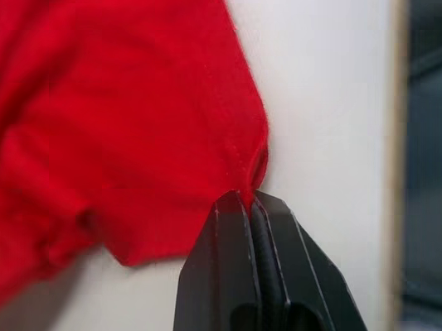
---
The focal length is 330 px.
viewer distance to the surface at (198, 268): 6.5 centimetres
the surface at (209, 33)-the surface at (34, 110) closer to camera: the surface at (209, 33)
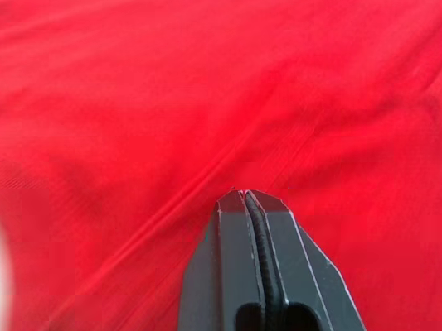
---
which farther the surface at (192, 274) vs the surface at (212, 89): the surface at (212, 89)
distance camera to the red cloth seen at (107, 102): 12.9 centimetres
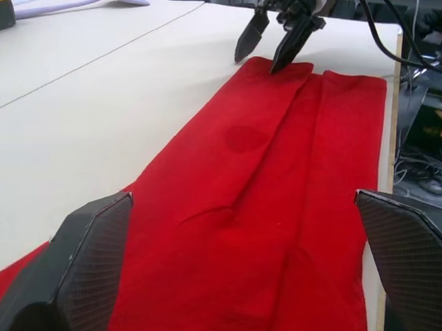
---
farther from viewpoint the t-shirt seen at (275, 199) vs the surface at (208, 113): the surface at (208, 113)
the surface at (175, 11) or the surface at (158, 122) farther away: the surface at (175, 11)
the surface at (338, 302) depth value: 16.8 centimetres
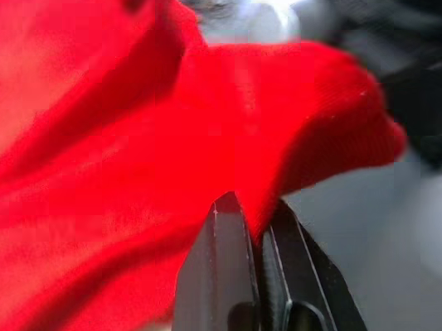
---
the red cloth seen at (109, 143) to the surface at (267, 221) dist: 7.5 centimetres
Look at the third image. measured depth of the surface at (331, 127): 31.0 centimetres
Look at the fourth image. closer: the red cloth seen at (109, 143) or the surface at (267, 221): the surface at (267, 221)
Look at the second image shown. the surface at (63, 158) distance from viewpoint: 10.8 centimetres
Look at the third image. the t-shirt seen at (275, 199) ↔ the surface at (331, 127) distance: 11.9 centimetres
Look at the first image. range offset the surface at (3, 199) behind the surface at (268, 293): 6.4 centimetres
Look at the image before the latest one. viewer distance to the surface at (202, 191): 23.6 centimetres
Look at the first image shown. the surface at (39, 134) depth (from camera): 13.1 centimetres
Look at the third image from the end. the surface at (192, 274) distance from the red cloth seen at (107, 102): 9.0 centimetres
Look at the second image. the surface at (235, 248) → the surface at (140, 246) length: 3.6 centimetres
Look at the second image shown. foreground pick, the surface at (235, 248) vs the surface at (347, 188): the surface at (235, 248)
